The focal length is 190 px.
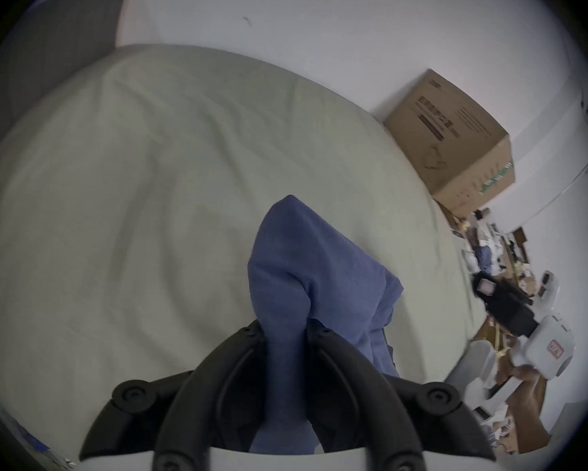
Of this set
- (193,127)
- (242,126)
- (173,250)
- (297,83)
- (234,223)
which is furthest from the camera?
(297,83)

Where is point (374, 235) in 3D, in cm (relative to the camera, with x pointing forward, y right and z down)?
(33.1, 14.5, 0.0)

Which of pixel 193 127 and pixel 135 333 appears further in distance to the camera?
pixel 193 127

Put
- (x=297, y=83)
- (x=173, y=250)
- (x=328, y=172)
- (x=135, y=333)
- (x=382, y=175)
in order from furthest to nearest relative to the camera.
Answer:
(x=297, y=83)
(x=382, y=175)
(x=328, y=172)
(x=173, y=250)
(x=135, y=333)

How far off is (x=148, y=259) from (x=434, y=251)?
2.051 ft

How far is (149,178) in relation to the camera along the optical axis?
182mm

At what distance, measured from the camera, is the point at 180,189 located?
19.7 centimetres

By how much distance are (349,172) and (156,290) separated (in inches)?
15.80

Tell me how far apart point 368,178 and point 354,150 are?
4.07 inches

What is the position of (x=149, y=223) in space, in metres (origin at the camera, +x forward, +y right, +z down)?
(0.163, -0.149, -0.012)

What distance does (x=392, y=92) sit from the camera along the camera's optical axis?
2.705 feet

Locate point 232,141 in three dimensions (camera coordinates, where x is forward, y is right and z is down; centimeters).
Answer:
(27.2, -9.7, -14.9)

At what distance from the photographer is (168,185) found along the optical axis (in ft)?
0.63

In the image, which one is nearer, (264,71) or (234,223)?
(234,223)

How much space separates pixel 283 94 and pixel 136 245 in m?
0.55

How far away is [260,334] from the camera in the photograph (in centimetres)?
8.8

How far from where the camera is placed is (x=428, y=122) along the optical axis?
2.366 feet

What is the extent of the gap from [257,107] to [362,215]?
0.32 m

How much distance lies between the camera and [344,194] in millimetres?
344

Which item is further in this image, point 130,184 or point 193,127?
point 193,127

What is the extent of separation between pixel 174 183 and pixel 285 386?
22.8cm

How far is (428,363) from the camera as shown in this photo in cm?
26.0

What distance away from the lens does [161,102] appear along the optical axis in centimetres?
24.3
